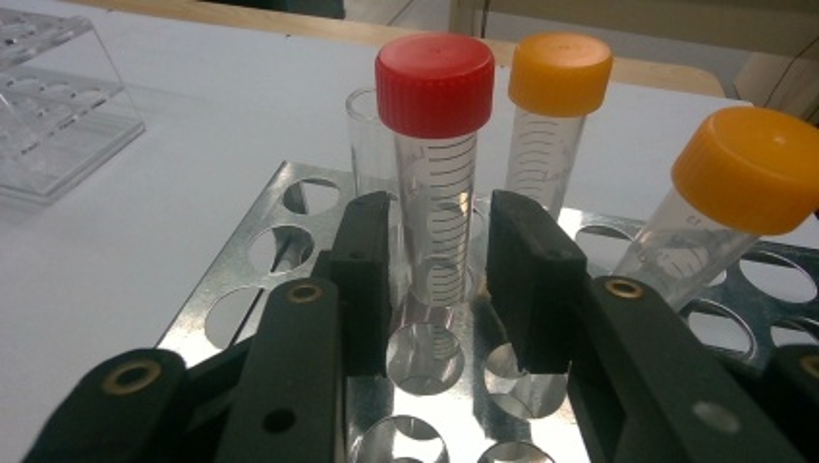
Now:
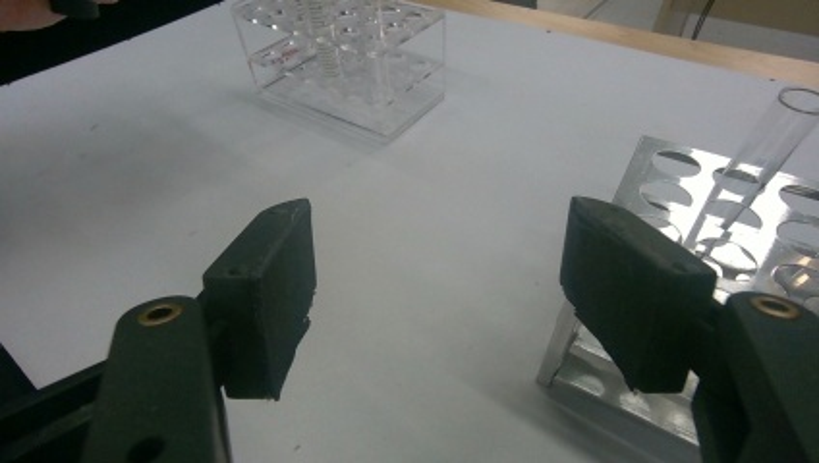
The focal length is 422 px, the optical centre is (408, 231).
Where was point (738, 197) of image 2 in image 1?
hidden
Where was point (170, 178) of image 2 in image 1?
out of view
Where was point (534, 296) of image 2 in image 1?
hidden
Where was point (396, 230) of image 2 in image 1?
[34, 332]
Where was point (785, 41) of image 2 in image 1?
[550, 30]
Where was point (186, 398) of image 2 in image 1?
on the gripper
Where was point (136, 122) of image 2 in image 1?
out of view
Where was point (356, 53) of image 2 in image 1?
out of view
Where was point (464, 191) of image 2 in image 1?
[149, 252]
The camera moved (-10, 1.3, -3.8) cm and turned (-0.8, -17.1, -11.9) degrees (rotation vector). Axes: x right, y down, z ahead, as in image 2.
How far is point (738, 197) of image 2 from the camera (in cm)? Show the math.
Same point in image 1: hidden, so can't triangulate
Depth by eye ≈ 16.2 cm
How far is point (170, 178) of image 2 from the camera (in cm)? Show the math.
Same point in image 1: out of view, so can't triangulate
Depth by eye ≈ 30.5 cm
